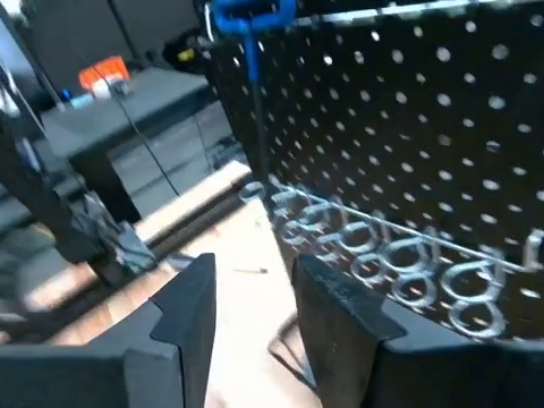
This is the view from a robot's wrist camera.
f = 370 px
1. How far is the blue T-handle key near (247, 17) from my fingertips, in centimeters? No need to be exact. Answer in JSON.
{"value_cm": 21}
